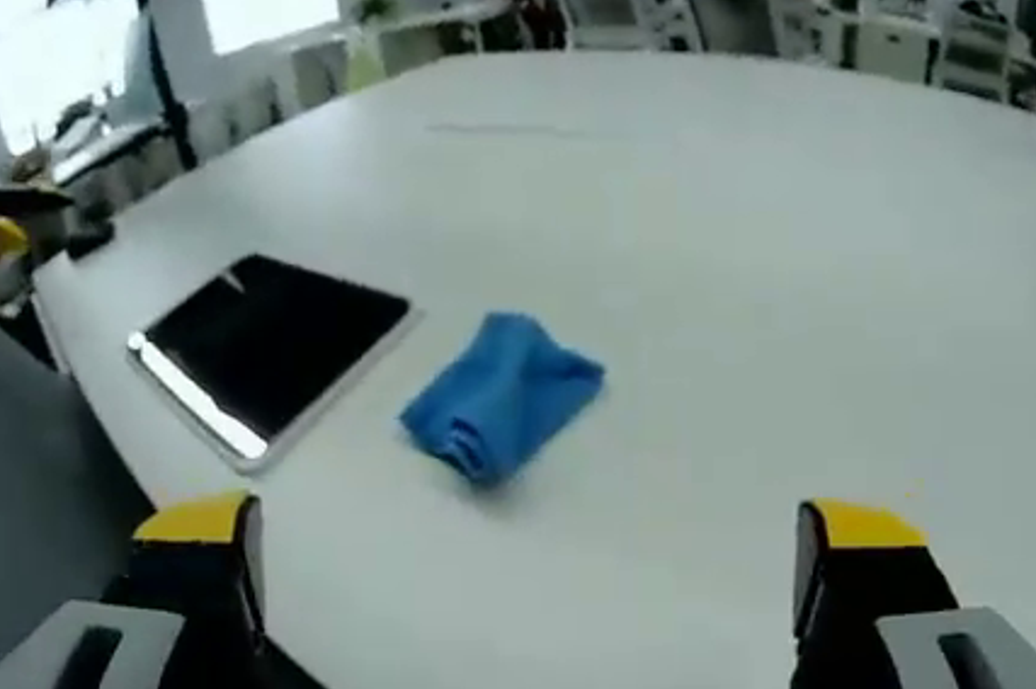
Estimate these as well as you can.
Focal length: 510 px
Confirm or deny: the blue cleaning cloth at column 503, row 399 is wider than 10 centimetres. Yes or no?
No.
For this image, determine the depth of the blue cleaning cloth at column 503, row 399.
About 22.3 centimetres.
